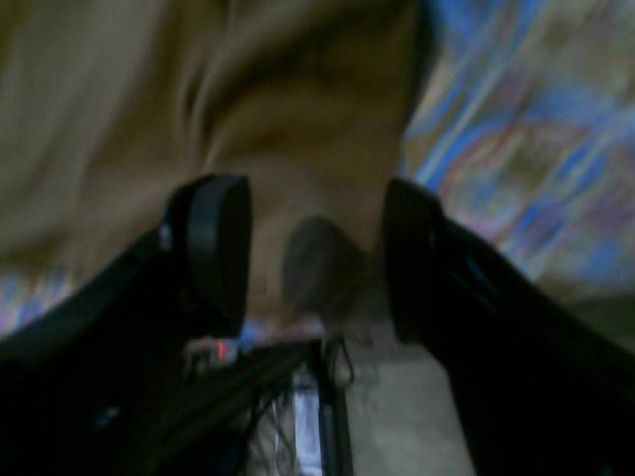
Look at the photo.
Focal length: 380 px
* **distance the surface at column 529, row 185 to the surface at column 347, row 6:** 4 inches
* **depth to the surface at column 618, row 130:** 5 inches
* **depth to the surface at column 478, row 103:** 6 inches
